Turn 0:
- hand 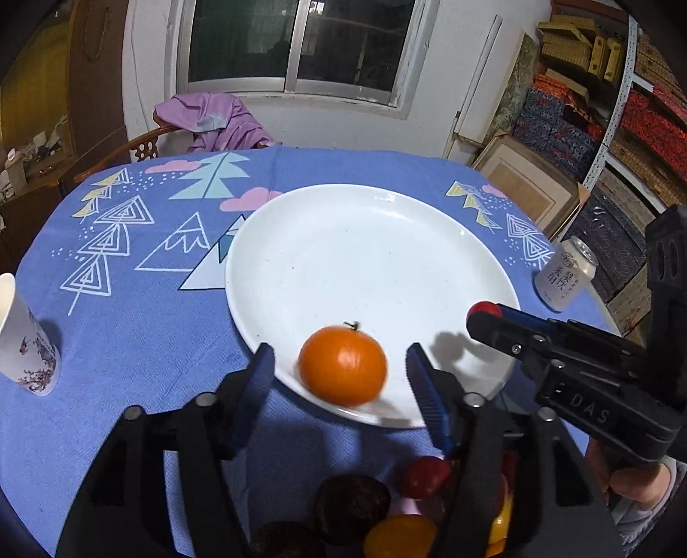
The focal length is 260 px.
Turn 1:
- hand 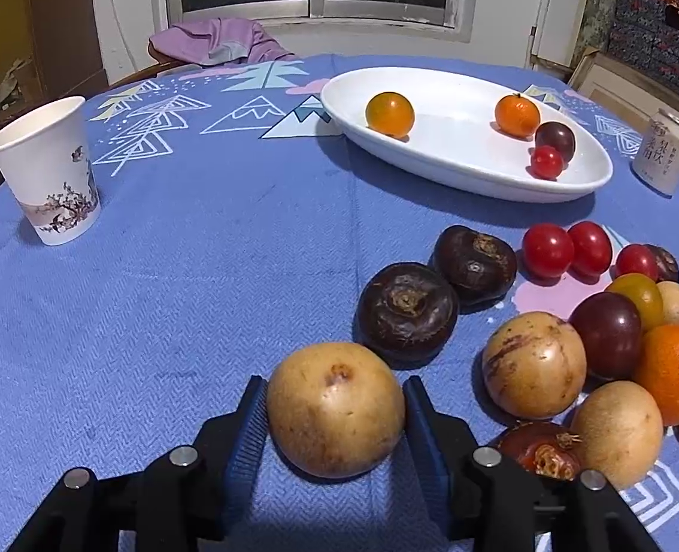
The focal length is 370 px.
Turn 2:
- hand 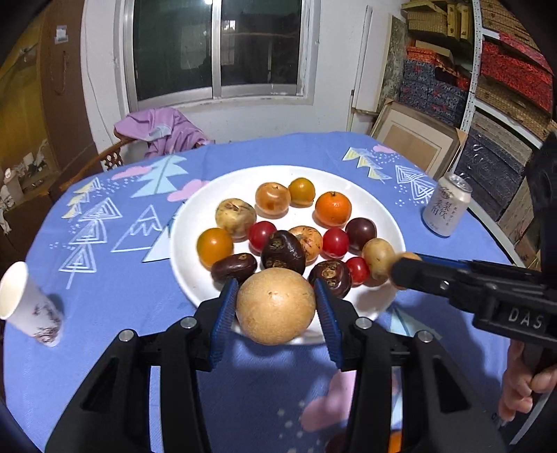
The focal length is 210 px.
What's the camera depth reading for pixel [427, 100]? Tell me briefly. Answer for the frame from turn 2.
Along the camera's viewing axis, pixel [427, 100] is 93.2 centimetres out.
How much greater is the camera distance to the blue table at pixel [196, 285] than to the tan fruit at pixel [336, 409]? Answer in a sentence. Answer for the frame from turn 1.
Taking the tan fruit at pixel [336, 409] as the reference, the blue table at pixel [196, 285] is farther away by 7.8 centimetres.
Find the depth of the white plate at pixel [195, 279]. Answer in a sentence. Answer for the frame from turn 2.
The distance from the camera to the white plate at pixel [195, 279] is 18.2 centimetres.
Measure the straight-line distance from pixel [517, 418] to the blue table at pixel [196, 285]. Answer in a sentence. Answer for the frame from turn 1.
The vector from pixel [517, 418] to the blue table at pixel [196, 285] has a length of 15.9 centimetres.
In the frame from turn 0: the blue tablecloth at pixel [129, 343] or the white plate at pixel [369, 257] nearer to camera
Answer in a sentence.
Between the blue tablecloth at pixel [129, 343] and the white plate at pixel [369, 257], the lens is nearest to the blue tablecloth.
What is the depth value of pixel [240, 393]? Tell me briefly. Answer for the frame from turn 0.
The camera's distance to pixel [240, 393] comes out to 7.8 centimetres.
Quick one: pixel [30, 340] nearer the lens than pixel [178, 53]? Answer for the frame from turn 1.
Yes
